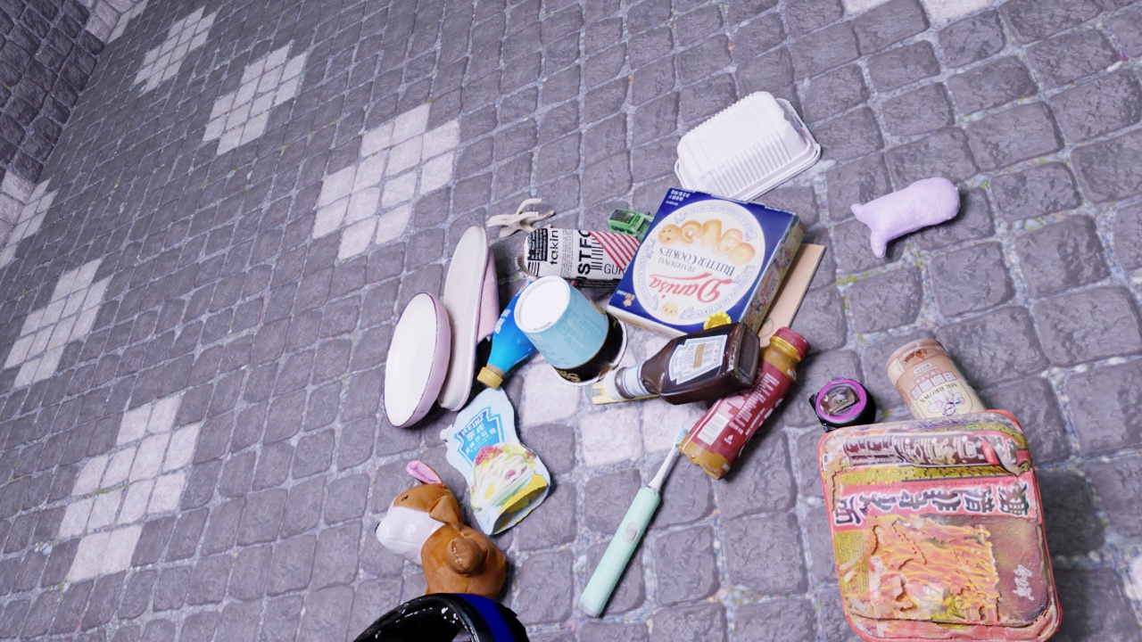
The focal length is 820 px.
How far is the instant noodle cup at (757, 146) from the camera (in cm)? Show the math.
Edge pixels: (682, 187), (800, 117)
Actual size: about 17.7 cm
Size in pixels = sqrt((800 - 682)^2 + (187 - 117)^2) = 137 px
Depth = focal length * actual size / size in pixels = 820 * 17.7 / 137 = 105.9 cm
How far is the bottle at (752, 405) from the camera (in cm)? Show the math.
Edge pixels: (797, 332), (697, 465)
Actual size: about 17.7 cm
Size in pixels = sqrt((797 - 697)^2 + (465 - 332)^2) = 166 px
Depth = focal length * actual size / size in pixels = 820 * 17.7 / 166 = 87.4 cm
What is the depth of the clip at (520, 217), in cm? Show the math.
Edge pixels: (498, 236), (553, 210)
Actual size: about 9.0 cm
Size in pixels = sqrt((553 - 498)^2 + (236 - 210)^2) = 61 px
Depth = focal length * actual size / size in pixels = 820 * 9.0 / 61 = 121.0 cm
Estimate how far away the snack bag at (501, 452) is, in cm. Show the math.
Edge pixels: (464, 408), (524, 517)
Actual size: about 15.7 cm
Size in pixels = sqrt((524 - 464)^2 + (517 - 408)^2) = 124 px
Depth = focal length * actual size / size in pixels = 820 * 15.7 / 124 = 103.8 cm
